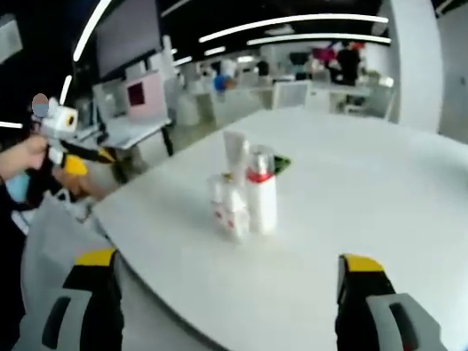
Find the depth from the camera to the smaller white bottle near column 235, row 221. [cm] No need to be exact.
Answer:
Roughly 30 centimetres.
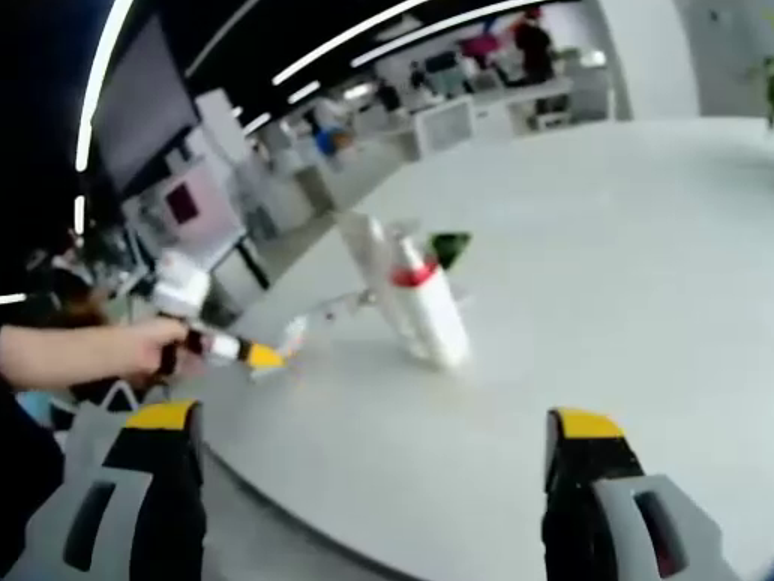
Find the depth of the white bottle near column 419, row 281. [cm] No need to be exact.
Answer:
Roughly 27 centimetres.
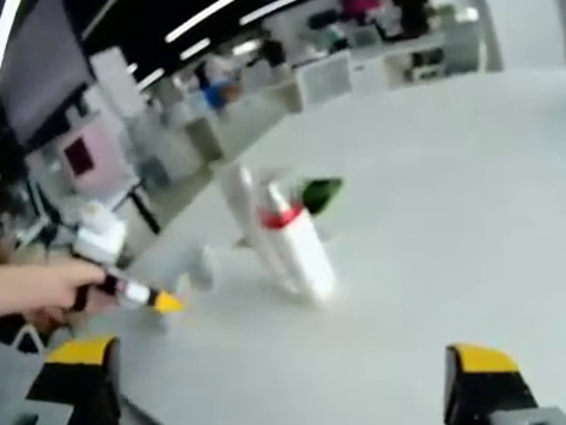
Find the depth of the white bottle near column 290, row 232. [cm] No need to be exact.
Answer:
Roughly 29 centimetres.
